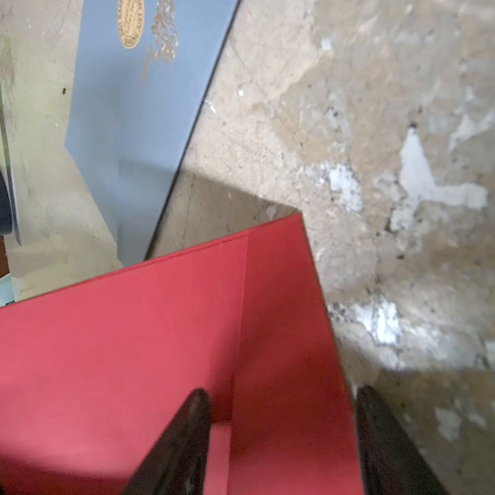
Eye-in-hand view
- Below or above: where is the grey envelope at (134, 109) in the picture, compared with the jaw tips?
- above
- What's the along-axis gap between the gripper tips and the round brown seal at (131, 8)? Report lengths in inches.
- 3.9 inches
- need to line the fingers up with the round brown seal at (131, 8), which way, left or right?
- left
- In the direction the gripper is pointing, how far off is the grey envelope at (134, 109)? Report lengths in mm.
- 95 millimetres
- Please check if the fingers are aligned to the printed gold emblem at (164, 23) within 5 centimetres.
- no
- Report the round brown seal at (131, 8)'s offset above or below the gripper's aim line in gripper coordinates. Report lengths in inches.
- 3.9 inches up
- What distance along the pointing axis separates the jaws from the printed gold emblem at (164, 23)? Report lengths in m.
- 0.082 metres
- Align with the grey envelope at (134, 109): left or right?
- left
